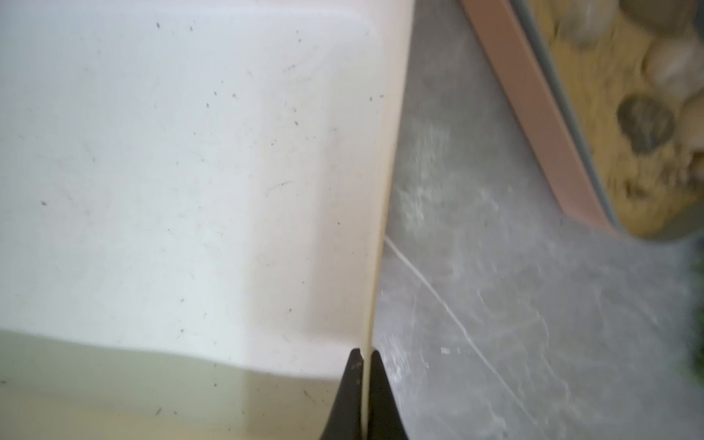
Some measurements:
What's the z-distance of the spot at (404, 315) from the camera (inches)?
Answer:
about 7.2 in
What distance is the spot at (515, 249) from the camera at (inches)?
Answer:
about 6.6 in
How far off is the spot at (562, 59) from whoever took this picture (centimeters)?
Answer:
about 12.6 cm
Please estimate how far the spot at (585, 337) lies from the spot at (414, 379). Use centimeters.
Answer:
about 11.9 cm
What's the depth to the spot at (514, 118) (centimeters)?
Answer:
about 16.0 cm
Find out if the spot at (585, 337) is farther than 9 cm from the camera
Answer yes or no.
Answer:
yes
